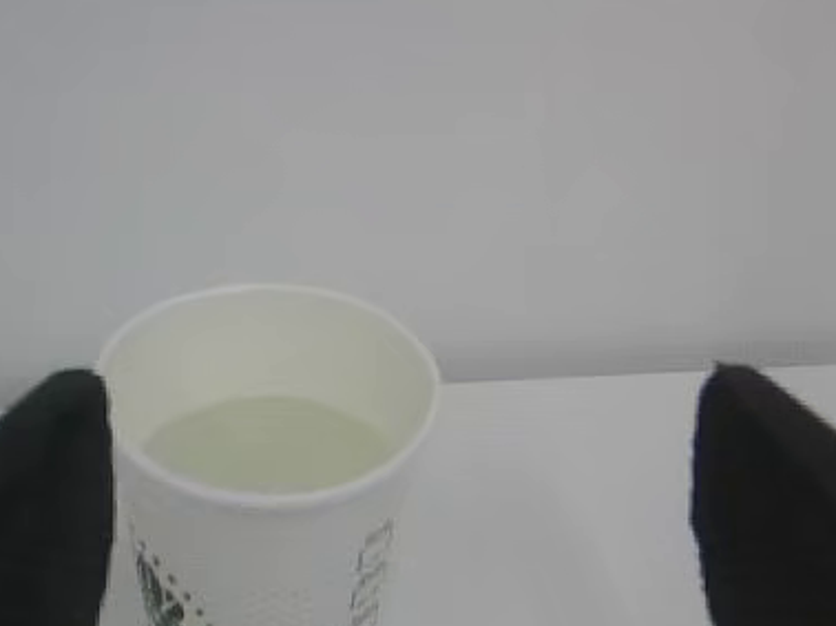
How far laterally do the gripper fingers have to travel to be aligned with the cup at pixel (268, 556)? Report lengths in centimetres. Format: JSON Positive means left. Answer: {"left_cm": 2.7}
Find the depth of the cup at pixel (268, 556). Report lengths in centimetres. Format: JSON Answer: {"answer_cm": 23.6}
